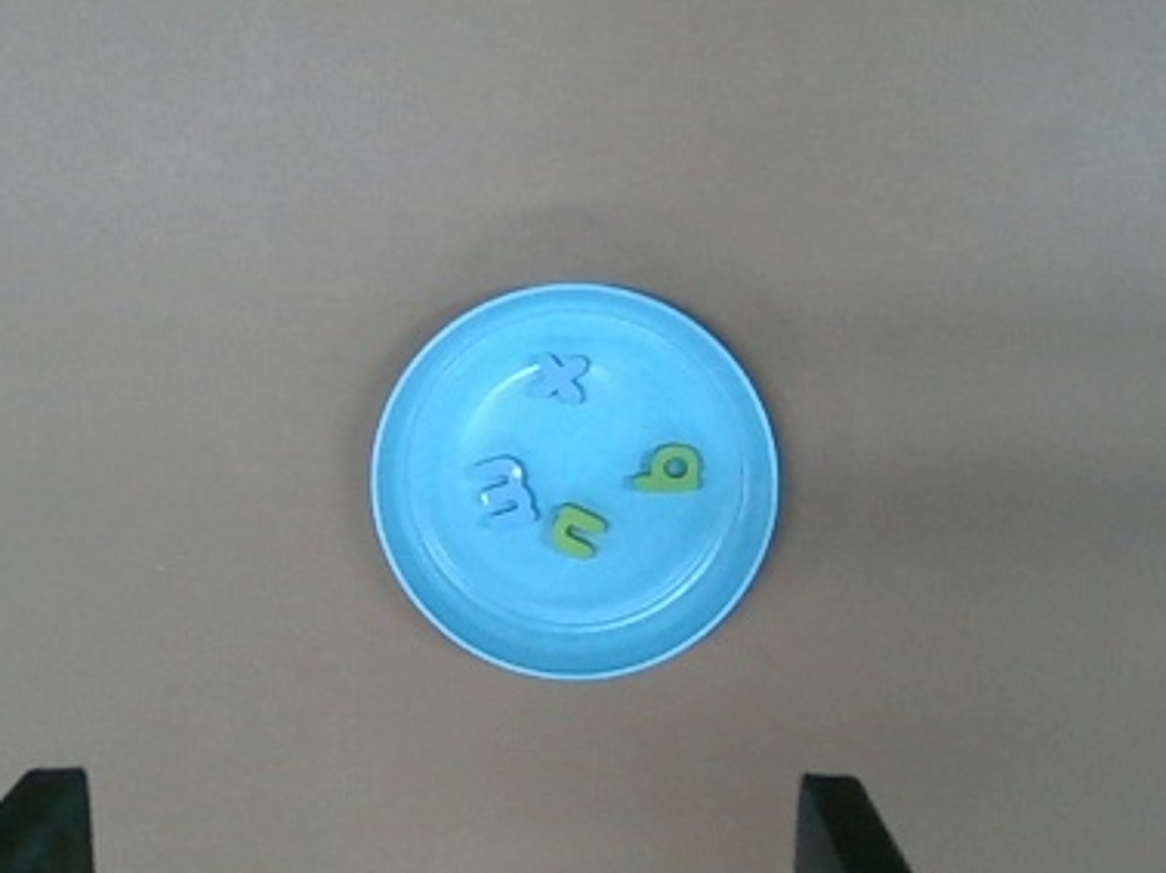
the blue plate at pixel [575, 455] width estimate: 0.199 m
